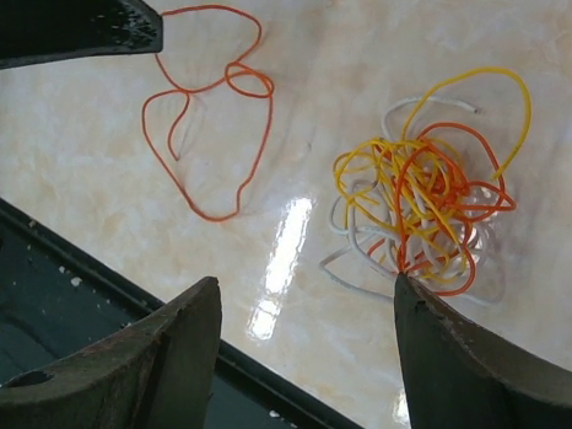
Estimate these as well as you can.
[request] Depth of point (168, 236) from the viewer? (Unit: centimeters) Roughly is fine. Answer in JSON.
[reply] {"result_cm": 32}
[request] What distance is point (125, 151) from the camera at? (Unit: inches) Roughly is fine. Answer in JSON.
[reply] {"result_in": 13}
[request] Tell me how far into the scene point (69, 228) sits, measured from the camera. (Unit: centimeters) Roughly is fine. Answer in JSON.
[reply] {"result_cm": 37}
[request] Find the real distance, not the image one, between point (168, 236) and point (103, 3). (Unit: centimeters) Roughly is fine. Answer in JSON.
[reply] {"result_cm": 17}
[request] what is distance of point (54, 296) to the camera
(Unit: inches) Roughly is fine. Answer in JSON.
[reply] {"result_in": 15}
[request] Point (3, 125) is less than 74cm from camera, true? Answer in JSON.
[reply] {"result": true}
